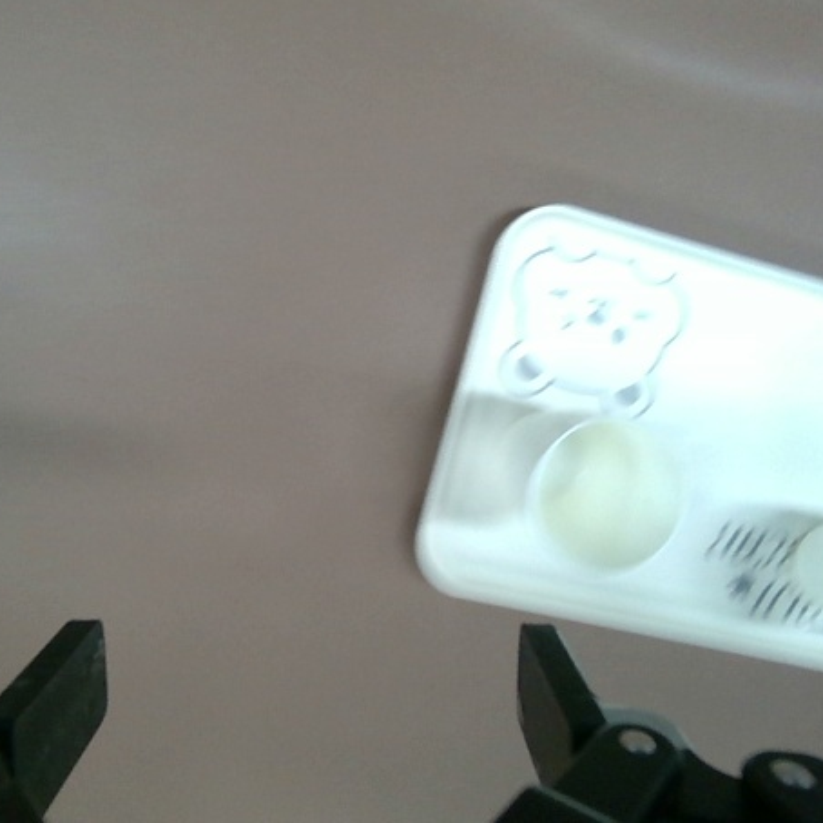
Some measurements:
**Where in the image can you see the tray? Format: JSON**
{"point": [785, 345]}

